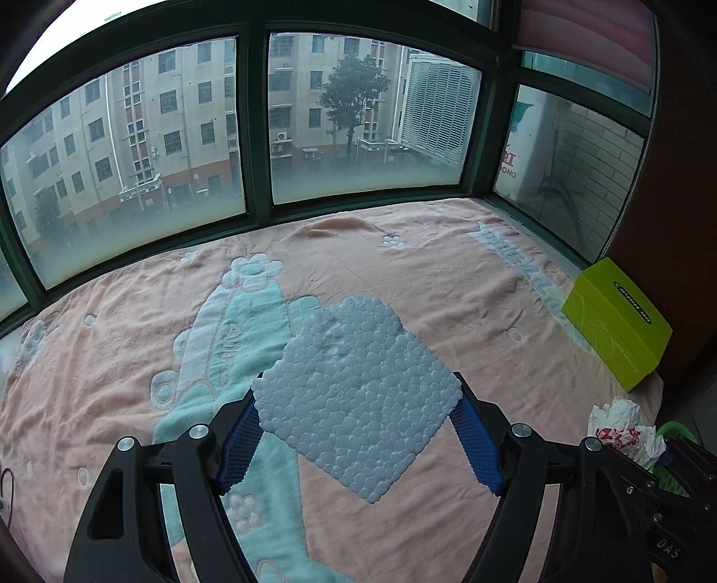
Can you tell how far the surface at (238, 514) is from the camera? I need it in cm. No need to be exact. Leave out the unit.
18
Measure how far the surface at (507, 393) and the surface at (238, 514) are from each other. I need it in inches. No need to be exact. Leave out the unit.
13
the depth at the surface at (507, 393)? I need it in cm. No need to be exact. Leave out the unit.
29
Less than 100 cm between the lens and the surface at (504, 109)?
yes
